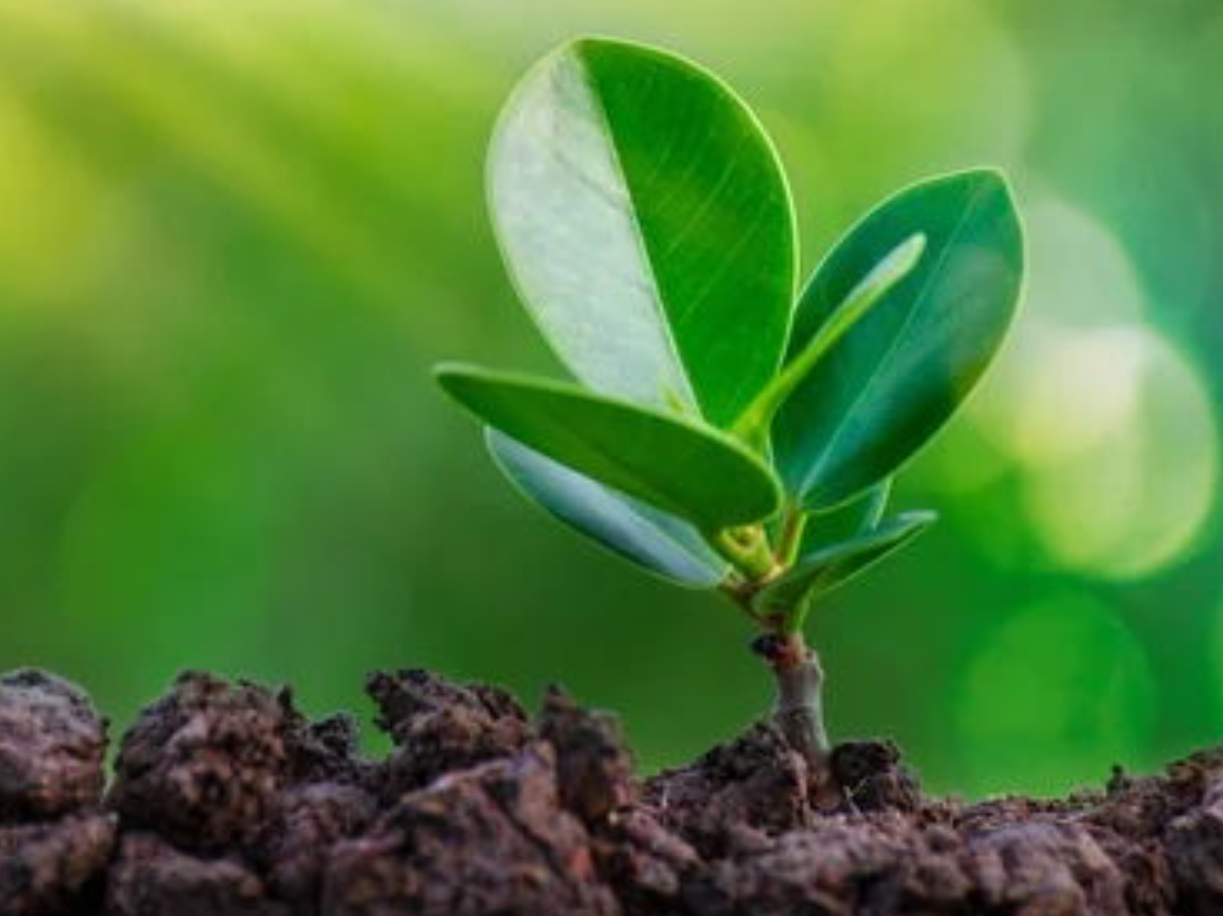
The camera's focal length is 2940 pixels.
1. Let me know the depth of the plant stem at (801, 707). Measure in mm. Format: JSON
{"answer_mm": 406}
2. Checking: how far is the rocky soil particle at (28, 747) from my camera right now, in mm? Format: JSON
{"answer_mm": 370}
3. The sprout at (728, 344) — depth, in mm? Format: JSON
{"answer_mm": 397}
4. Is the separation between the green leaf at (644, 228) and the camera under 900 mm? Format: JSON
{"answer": true}
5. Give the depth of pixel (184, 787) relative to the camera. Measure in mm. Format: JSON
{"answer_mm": 362}
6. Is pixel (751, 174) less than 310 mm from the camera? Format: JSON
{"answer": false}
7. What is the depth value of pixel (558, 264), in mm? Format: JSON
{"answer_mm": 390}
